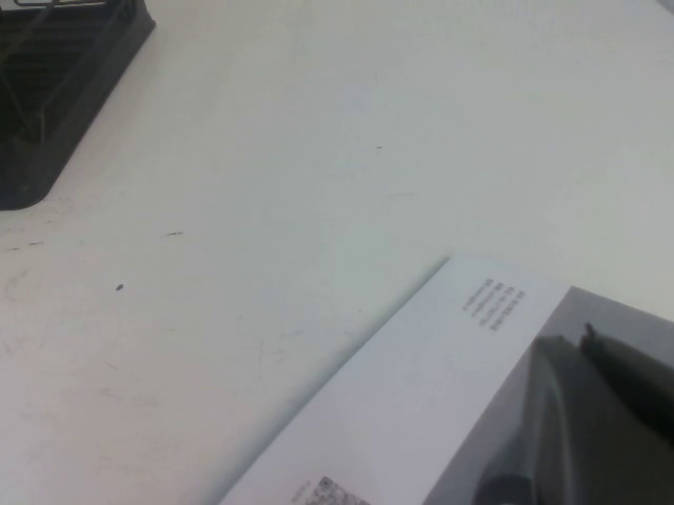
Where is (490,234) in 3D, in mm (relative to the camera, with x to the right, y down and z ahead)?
(85, -13, 336)

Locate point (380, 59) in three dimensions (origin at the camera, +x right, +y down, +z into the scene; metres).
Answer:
(0.042, -0.160, 0.510)

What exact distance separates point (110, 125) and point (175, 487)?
309mm

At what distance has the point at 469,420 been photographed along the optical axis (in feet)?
0.801

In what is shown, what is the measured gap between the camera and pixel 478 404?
24.9 cm

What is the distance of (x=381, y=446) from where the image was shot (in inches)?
9.40

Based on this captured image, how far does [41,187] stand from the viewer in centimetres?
39.9

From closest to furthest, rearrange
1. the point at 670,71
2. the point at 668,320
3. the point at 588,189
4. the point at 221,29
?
the point at 668,320, the point at 588,189, the point at 670,71, the point at 221,29

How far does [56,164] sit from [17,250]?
2.93 inches

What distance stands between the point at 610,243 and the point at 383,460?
17.1cm

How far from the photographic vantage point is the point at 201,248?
35.0 cm

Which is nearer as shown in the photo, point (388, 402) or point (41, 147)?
point (388, 402)

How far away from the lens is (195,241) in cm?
35.5

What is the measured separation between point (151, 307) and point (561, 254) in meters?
0.207

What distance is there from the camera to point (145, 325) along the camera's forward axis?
30.9cm

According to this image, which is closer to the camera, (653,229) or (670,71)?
(653,229)

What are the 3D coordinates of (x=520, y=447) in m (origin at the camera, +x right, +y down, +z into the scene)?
(0.071, 0.069, 0.235)

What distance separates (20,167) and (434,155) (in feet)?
0.823

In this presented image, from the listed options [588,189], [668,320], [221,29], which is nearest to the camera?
[668,320]

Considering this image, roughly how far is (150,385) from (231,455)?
54 millimetres

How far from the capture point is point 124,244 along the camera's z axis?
0.360 meters

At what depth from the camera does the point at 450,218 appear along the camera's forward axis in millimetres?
349

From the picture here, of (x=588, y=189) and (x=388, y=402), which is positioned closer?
(x=388, y=402)
